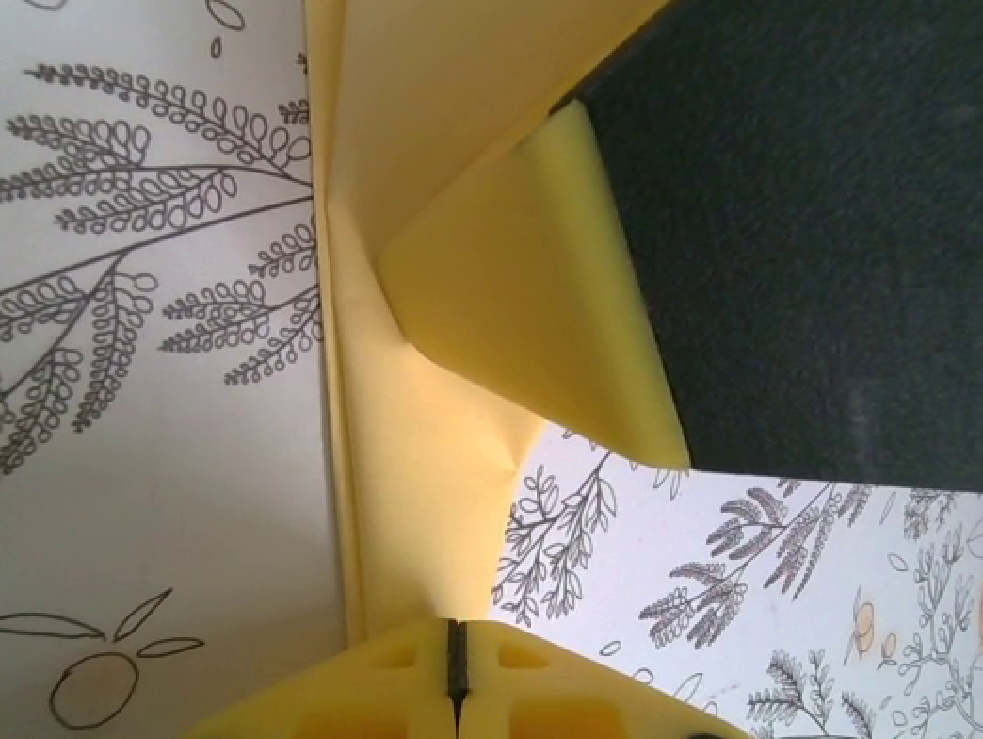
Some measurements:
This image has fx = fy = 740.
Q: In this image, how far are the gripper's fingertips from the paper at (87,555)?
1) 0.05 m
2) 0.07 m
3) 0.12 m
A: 1
